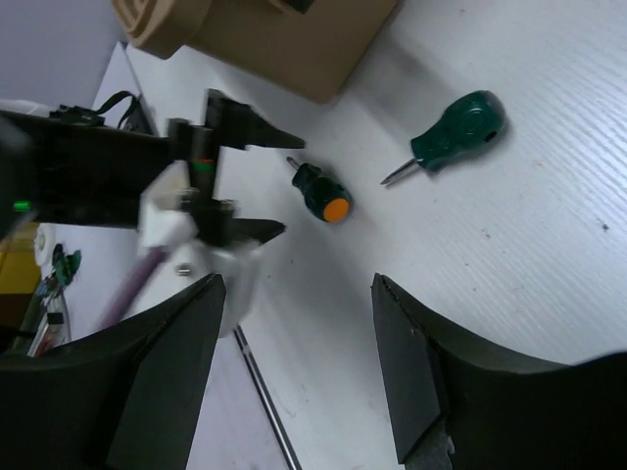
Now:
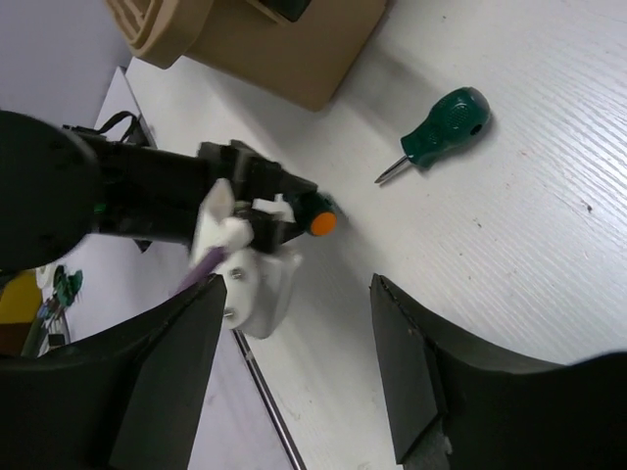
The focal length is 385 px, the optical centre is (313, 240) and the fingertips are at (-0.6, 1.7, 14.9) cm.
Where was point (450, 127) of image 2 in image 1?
[463, 133]
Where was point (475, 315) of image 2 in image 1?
[478, 328]
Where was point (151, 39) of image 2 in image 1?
[149, 28]
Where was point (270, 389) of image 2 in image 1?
[267, 385]
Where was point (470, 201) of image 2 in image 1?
[480, 210]
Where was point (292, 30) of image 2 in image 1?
[299, 20]
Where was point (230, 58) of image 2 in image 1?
[234, 49]
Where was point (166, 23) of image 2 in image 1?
[165, 12]
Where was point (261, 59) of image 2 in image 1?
[265, 50]
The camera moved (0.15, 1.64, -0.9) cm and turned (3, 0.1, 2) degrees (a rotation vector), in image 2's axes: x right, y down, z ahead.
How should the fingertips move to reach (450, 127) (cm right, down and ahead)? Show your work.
Same point in image 1: (463, 133)
Lens distortion: small
Without the rotation = (463, 133) rotated by (-3, -0.1, -2) degrees = (457, 149)
Disparity in y = 149 - 127 = 22 px
Pixels from centre = 149 - 240 = -91 px
Depth = (focal length · move down - pixels from centre · move ahead) / disparity = (385 · 1.64 - (-91) · (-0.9)) / 22 = (631.4 - 81.9) / 22 = 549.5 / 22 = 25.0 cm
Right of the camera = (x - centre x) · depth / focal length = (450 - 313) · 25.0 / 385 = 8.9 cm
Down from the camera = (y - centre y) · depth / focal length = (127 - 240) · 25.0 / 385 = -7.3 cm
Offset = (right, down, depth) - fingertips = (8.9, -7.3, 25.0) - (-0.6, 1.7, 14.9) = (9.5, -9.0, 10.1) cm
Between the fingers? no
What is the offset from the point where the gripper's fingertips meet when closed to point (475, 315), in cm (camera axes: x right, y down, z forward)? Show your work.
Same point in image 1: (478, 328)
Lens distortion: small
Without the rotation = (478, 328) rotated by (-3, -0.1, -2) degrees = (483, 343)
Disparity in y = 343 - 315 = 28 px
Pixels from centre = 343 - 240 = 103 px
Depth = (focal length · move down - pixels from centre · move ahead) / disparity = (385 · 1.64 - 103 · (-0.9)) / 28 = (631.4 - (-92.7)) / 28 = 724.1 / 28 = 25.9 cm
Right of the camera = (x - centre x) · depth / focal length = (475 - 313) · 25.9 / 385 = 10.9 cm
Down from the camera = (y - centre y) · depth / focal length = (315 - 240) · 25.9 / 385 = 5.0 cm
Offset = (right, down, depth) - fingertips = (10.9, 5.0, 25.9) - (-0.6, 1.7, 14.9) = (11.5, 3.3, 11.0) cm
Between the fingers? no
